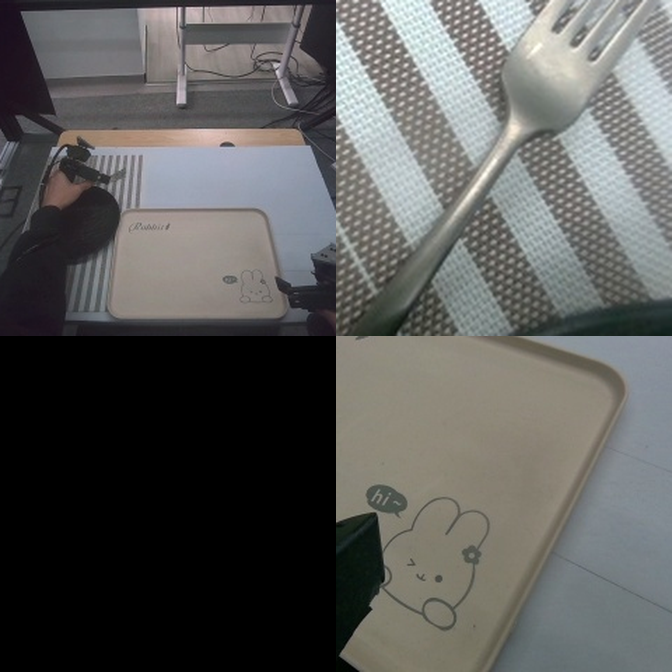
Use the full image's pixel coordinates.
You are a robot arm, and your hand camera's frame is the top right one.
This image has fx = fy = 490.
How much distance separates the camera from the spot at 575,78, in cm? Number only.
12.5

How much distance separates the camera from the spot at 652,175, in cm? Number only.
13.0

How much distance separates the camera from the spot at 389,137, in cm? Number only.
11.1

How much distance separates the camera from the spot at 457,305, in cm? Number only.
11.1

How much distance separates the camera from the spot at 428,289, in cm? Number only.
10.9

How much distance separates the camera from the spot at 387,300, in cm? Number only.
10.5

